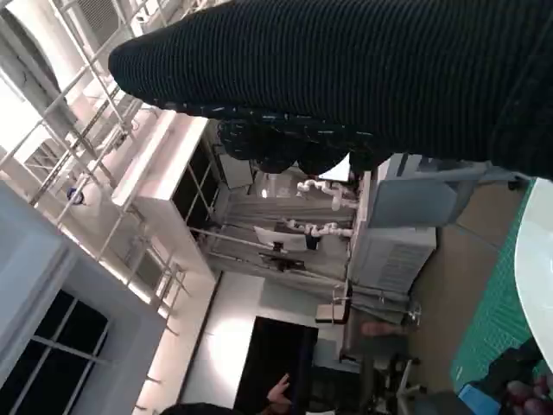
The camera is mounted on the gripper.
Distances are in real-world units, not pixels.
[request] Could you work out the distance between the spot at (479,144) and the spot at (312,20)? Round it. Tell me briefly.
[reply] Around 4 cm, point to point.
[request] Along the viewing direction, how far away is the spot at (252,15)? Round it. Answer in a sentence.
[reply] The spot at (252,15) sits about 7 cm away.
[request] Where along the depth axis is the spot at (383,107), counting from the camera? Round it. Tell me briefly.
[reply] Roughly 6 cm from the viewpoint.
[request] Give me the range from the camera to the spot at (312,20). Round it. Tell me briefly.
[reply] Close to 6 cm.
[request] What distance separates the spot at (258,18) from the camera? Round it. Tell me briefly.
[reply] 7 cm.
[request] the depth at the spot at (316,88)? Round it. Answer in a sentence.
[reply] Its depth is about 6 cm.
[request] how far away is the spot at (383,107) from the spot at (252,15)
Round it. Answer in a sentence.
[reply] I'd say 3 cm.
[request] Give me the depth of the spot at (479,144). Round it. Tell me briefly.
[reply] Close to 6 cm.
